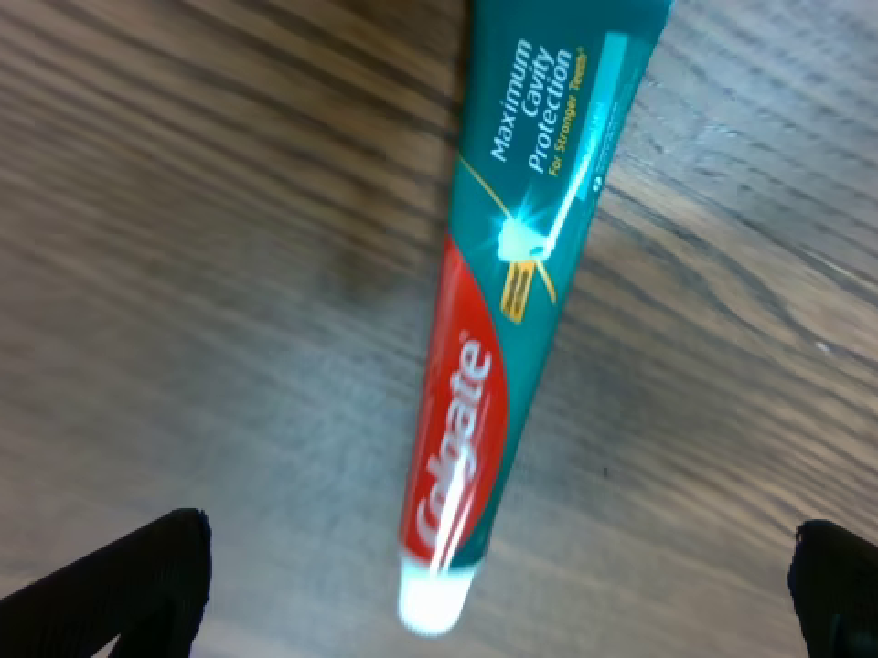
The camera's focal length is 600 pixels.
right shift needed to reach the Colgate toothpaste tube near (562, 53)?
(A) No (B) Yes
B
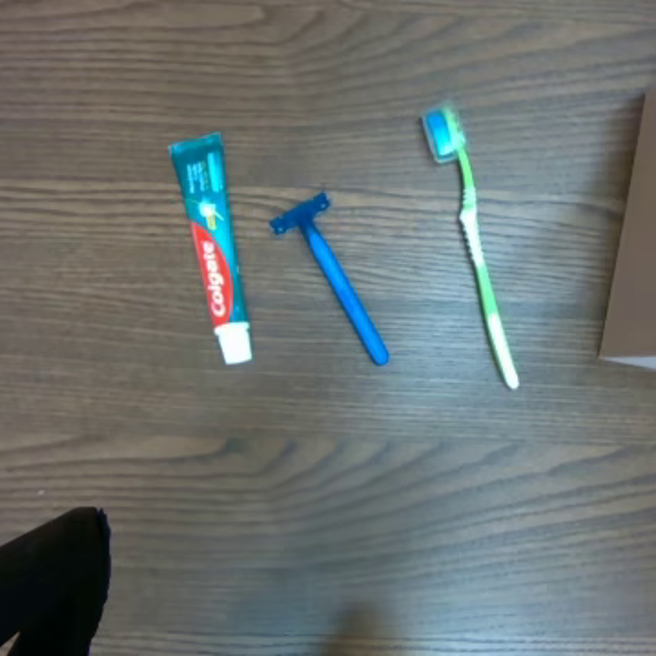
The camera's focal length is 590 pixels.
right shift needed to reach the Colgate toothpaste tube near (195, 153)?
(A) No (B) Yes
A
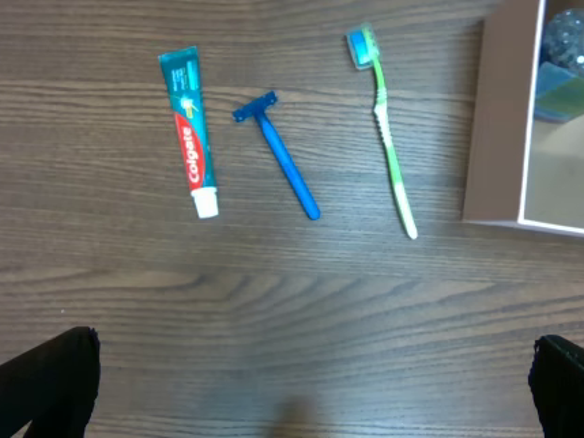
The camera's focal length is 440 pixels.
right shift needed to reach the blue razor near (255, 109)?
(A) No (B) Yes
A
